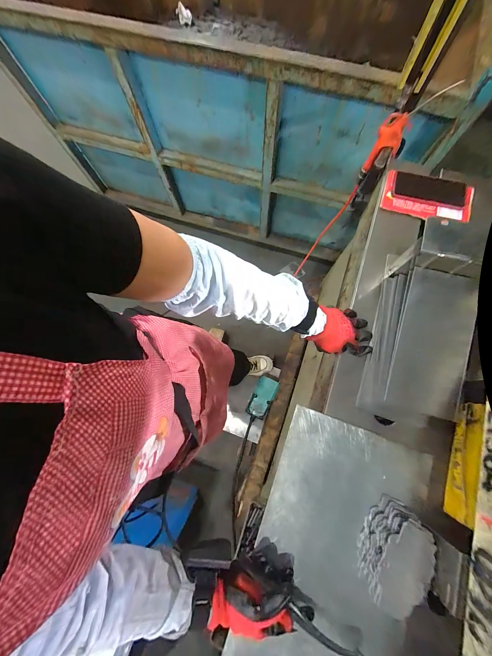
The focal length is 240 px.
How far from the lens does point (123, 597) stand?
280mm

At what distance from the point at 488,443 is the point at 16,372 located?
558mm

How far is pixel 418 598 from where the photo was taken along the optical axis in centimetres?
35.1

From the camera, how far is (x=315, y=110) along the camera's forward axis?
2.704ft

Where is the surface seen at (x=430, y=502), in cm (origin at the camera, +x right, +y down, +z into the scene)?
(33.0, 31.3, 42.8)

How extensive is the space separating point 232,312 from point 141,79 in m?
1.122

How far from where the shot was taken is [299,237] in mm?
1501

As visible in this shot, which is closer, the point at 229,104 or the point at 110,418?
the point at 110,418

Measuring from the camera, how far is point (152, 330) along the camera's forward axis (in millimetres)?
393

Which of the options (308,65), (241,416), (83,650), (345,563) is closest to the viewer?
(83,650)

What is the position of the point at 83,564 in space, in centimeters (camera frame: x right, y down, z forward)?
(-11.2, 16.4, 16.5)

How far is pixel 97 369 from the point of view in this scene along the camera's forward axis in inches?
6.63

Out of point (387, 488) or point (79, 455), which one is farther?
point (387, 488)

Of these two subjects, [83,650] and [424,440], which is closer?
[83,650]

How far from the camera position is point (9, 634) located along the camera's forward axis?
0.453 feet

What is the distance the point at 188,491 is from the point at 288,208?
64.16 inches

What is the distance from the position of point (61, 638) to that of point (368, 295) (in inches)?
25.81

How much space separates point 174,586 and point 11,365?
1.233 feet

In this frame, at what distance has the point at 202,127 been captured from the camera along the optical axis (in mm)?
1021

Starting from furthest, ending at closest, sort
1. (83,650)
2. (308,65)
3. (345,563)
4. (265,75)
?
(265,75) > (308,65) > (345,563) > (83,650)

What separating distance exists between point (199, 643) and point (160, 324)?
6.058ft

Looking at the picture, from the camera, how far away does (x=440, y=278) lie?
0.450m

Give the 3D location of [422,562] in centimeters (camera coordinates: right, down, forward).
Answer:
(27.2, 36.0, 36.7)
